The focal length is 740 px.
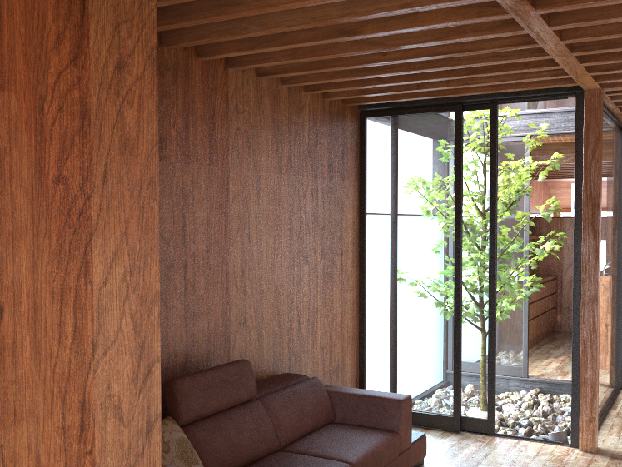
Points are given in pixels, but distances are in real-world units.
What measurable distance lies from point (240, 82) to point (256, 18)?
2.81ft

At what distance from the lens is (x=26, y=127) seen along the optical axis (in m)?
1.77

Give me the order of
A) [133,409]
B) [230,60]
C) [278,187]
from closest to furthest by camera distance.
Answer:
[133,409], [230,60], [278,187]

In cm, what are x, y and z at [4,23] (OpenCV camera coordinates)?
(-71, -49, 172)

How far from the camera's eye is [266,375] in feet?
14.2

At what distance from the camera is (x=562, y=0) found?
9.53 ft

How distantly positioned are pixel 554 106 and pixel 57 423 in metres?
5.97

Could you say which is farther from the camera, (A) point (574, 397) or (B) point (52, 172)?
(A) point (574, 397)

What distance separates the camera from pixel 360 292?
17.9 feet

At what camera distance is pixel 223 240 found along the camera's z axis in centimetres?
395

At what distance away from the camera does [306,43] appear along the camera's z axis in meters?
3.46

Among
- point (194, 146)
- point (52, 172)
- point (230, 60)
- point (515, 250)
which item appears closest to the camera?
point (52, 172)

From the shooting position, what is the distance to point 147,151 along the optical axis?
7.09ft

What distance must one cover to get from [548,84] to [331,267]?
1.81 m

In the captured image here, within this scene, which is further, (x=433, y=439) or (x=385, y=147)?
(x=385, y=147)

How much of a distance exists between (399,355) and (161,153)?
8.57 ft

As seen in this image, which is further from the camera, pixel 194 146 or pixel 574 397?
pixel 574 397

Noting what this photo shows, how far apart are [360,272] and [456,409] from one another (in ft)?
3.90

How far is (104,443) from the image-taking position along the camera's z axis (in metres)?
2.00

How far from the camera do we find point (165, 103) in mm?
3522

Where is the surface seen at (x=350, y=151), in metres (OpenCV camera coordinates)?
(0.28, -0.58, 5.32)

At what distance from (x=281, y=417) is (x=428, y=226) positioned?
1992 millimetres

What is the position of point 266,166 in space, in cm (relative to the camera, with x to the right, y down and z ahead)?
(-26, -39, 432)
